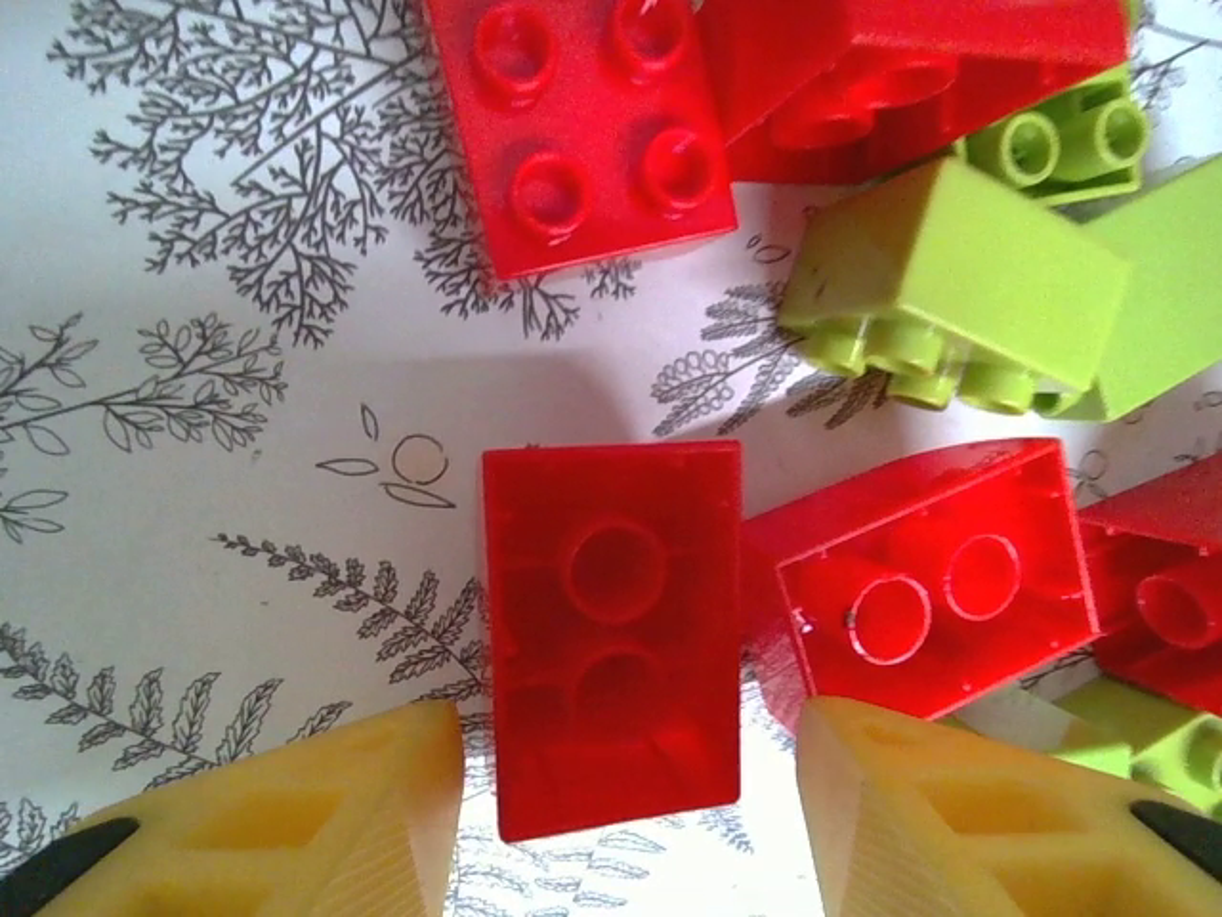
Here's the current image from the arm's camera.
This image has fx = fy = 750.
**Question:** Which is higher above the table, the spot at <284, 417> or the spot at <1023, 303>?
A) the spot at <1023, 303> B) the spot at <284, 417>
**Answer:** A) the spot at <1023, 303>

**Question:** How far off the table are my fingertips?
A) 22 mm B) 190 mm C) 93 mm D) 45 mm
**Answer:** A) 22 mm

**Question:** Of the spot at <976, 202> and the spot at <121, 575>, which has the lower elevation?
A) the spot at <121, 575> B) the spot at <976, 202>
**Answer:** A) the spot at <121, 575>

